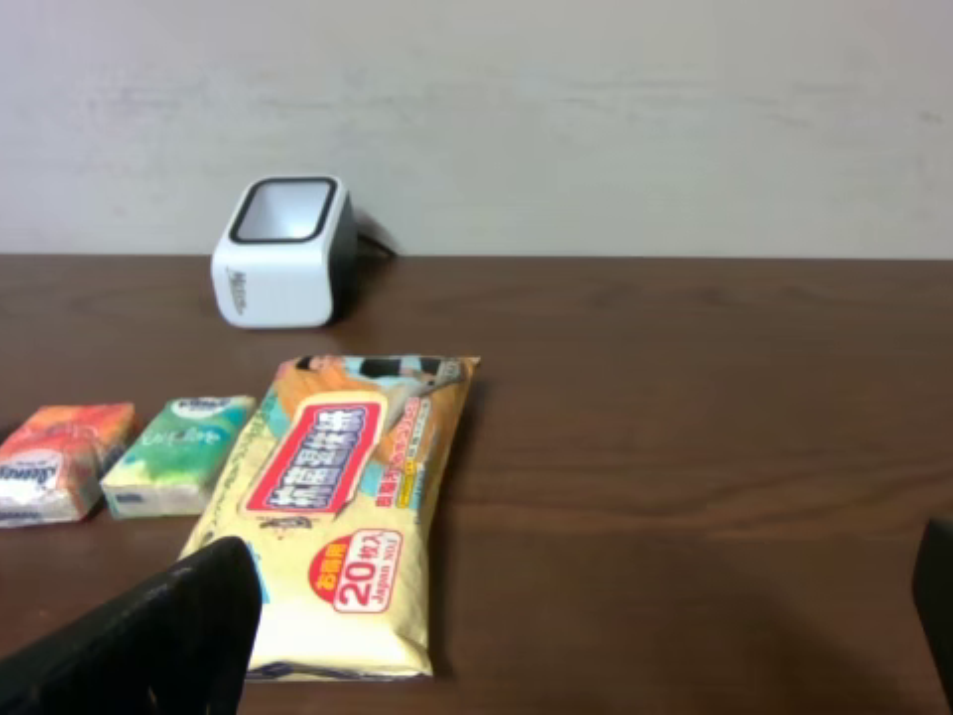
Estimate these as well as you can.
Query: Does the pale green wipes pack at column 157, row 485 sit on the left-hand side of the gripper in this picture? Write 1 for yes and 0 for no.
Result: 1
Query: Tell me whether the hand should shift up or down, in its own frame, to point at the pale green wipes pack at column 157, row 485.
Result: Down
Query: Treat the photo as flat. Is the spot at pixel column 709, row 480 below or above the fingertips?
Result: Above
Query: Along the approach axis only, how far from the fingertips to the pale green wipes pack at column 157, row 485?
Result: Around 18.4 cm
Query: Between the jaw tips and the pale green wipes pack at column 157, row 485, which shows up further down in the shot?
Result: The jaw tips
